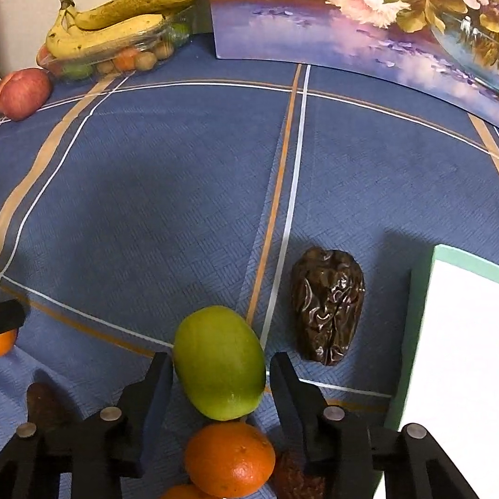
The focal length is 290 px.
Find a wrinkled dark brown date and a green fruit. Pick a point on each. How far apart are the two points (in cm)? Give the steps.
Wrinkled dark brown date: at (327, 278), depth ≈ 11.4 cm
Green fruit: at (218, 356), depth ≈ 10.6 cm
Gap across the image ≈ 5.4 cm
Depth gap = 11.4 − 10.6 = 0.8 cm
Total distance = √(gap across the image² + depth gap²) = √(5.4² + 0.8²) = 5.5 cm
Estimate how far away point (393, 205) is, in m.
0.146
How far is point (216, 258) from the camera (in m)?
0.152
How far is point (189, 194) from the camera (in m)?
0.169
